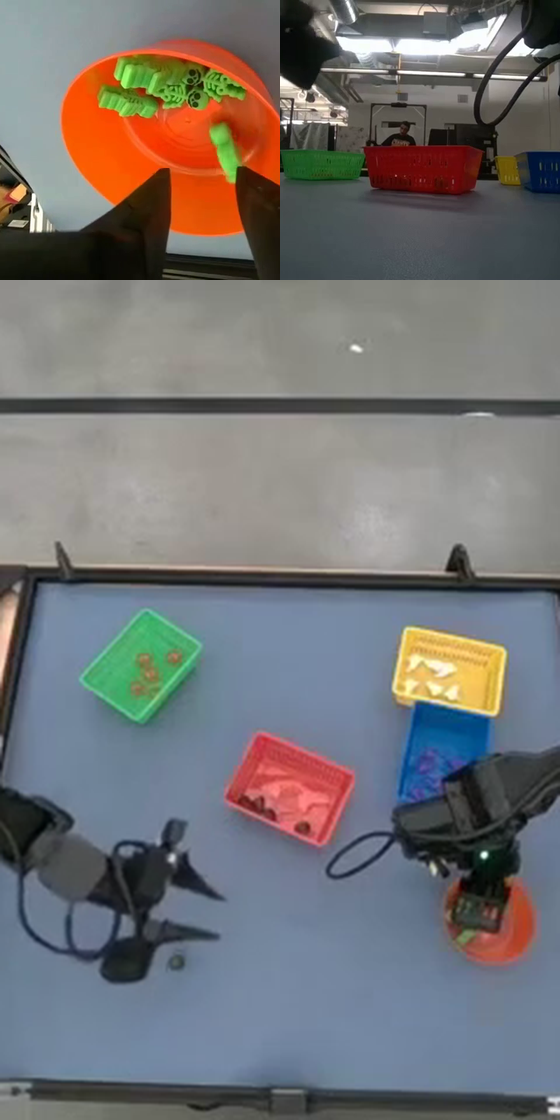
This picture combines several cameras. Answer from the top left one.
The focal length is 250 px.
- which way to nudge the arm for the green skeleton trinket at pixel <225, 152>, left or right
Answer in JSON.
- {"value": "right"}
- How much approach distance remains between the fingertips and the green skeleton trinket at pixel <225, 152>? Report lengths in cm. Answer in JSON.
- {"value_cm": 4.0}
